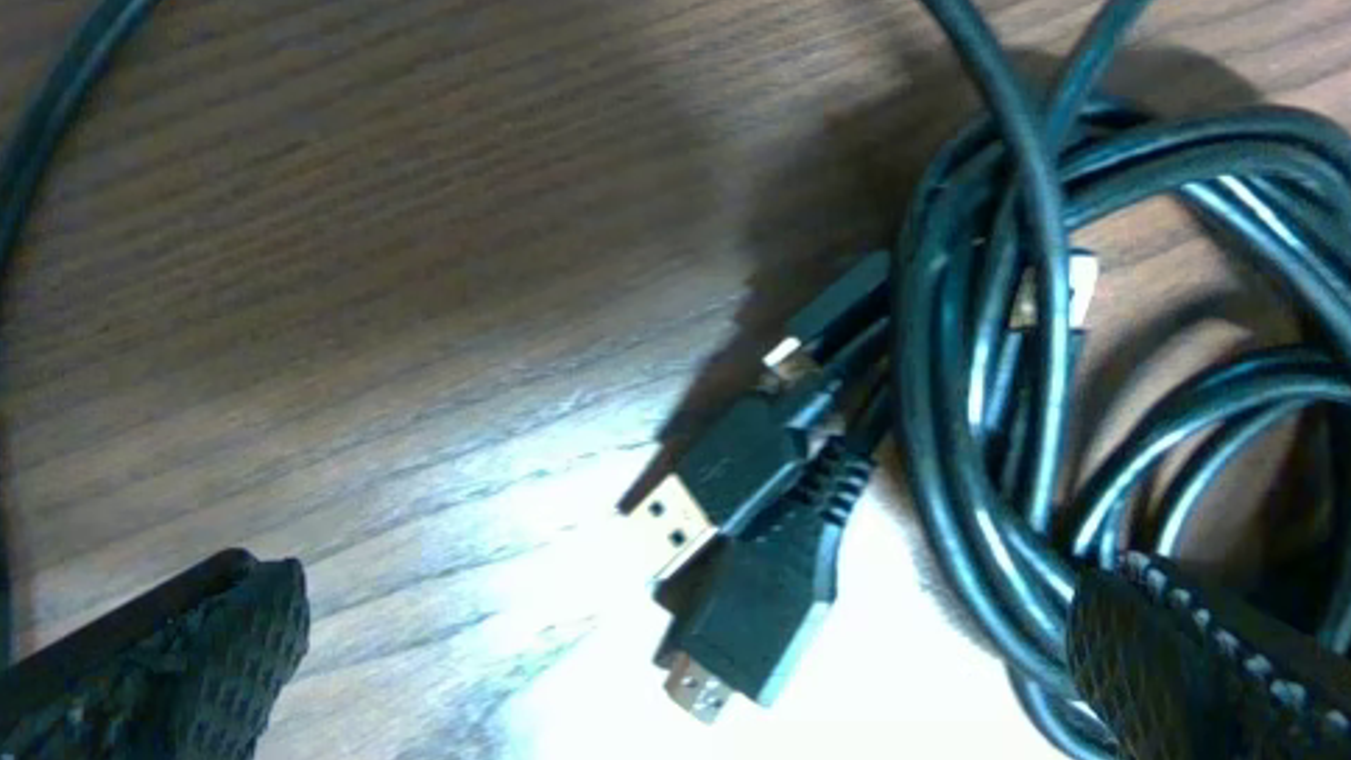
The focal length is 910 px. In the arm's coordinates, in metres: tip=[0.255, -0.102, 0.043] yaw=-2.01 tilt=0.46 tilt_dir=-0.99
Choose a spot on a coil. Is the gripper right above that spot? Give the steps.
Coil: pixel (1207, 353)
Going straight down, the gripper lands at: (606, 471)
Error right in the picture ≈ 0.116 m
Error up in the picture ≈ 0.016 m
Picture right, in the arm's axes = (cos(yaw), sin(yaw)) = (cos(-2.01), sin(-2.01)) = (-0.425, -0.905)
Picture up, in the arm's axes = (-sin(yaw), cos(yaw)) = (0.905, -0.425)
Move = error right * picture right + error up * picture up = 0.116 * (-0.425, -0.905) + 0.016 * (0.905, -0.425) = (-0.035, -0.112) m
Goal = tip + move = (0.255, -0.102) + (-0.035, -0.112) = (0.220, -0.214) m
Distance to move = sqrt((-0.035)^2 + (-0.112)^2) = 0.117 m
Lined up (within 0.02 m)? 0.117 >= 0.02, so no
